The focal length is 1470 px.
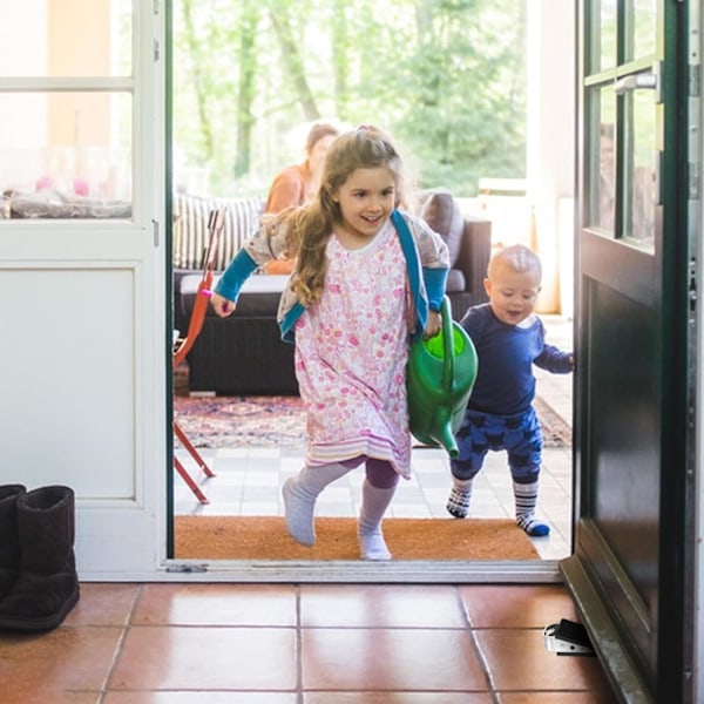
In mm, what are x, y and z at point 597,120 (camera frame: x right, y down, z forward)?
(594, -560, 3551)

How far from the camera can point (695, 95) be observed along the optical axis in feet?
8.23

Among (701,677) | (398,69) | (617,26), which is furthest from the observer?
(398,69)

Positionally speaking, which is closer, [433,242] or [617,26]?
[617,26]

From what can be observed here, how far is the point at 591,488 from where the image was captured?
358 cm

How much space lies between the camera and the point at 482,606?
360 centimetres

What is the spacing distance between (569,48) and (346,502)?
638cm

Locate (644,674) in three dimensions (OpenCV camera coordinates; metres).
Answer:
(0.56, 0.61, 2.81)

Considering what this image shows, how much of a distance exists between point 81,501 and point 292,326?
0.72 metres

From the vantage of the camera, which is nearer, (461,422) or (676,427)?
(676,427)

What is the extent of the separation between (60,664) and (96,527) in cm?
63

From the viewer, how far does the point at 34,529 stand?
11.1 ft

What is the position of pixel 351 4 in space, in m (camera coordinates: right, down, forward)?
(0.00, -2.60, 11.01)

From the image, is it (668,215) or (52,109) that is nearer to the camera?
(668,215)

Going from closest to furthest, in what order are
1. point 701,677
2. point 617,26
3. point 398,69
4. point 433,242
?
point 701,677 < point 617,26 < point 433,242 < point 398,69

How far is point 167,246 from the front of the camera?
3.73m

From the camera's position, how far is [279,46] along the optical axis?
439 inches

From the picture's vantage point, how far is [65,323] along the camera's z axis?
3701mm

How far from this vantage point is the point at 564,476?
5227 millimetres

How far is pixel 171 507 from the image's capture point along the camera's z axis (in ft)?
12.5

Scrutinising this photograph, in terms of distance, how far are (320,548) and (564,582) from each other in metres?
0.78

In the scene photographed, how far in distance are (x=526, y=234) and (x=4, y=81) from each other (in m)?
6.82

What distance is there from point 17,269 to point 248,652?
3.76 ft
